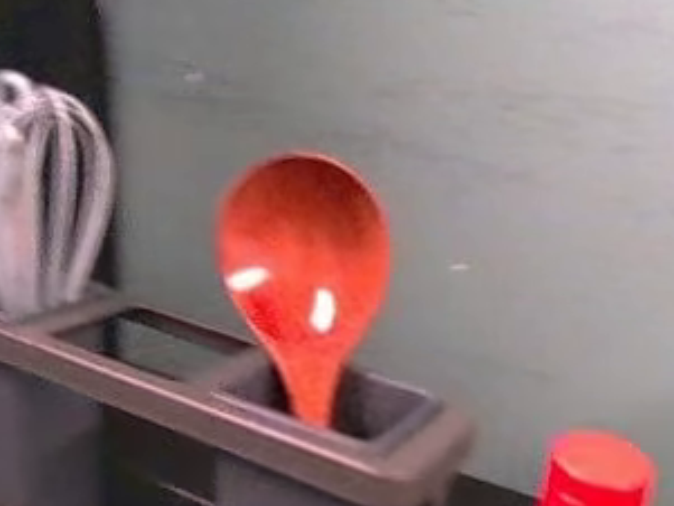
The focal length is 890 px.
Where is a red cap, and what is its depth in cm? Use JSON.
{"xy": [601, 478], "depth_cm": 23.9}
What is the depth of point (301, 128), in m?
0.901
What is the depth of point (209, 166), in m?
0.963
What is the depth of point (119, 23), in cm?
96.3
